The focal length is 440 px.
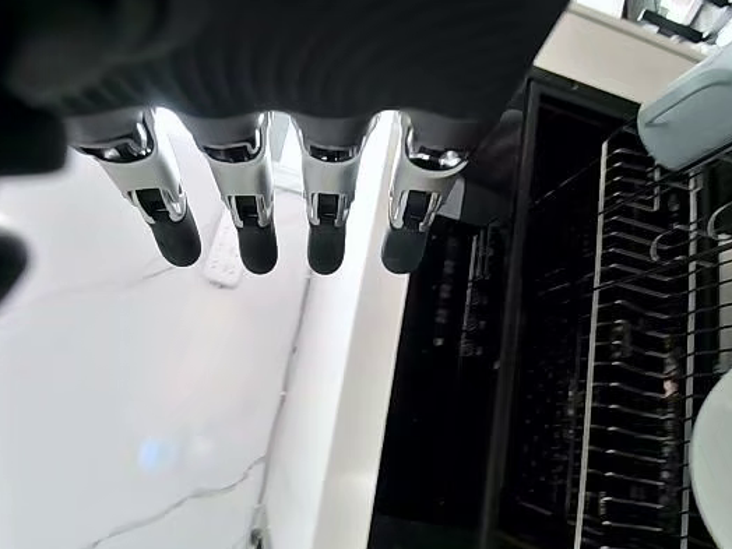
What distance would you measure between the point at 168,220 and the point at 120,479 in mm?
656

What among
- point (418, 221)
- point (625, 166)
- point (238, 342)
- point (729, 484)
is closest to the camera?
point (418, 221)

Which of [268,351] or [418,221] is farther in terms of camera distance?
[268,351]

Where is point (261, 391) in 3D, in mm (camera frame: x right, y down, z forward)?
(-171, 193, 702)

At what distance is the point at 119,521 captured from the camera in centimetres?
60.8

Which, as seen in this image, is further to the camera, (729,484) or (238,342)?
(238,342)

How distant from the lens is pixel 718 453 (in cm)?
37.1

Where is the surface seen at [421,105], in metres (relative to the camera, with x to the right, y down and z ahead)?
(0.008, -0.025, 0.067)

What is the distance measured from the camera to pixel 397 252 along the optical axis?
0.157 metres

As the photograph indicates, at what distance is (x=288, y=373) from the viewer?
2.223ft

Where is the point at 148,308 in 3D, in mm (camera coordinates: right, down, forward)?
(-346, 53, 671)

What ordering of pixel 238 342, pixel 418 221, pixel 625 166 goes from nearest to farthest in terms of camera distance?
pixel 418 221, pixel 625 166, pixel 238 342

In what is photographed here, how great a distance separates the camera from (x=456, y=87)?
0.064m

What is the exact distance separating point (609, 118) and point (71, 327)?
2.467ft

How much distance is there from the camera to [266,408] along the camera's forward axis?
70.0 centimetres

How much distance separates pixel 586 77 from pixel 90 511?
2.768 ft

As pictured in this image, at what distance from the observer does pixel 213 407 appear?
67.6 cm

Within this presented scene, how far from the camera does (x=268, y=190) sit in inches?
5.62

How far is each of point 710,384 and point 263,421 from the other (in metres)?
0.573

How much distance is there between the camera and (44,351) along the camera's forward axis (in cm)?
61.6

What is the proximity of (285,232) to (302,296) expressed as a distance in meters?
0.115

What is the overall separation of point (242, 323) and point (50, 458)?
1.115 feet

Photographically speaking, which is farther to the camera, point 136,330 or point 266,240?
point 136,330
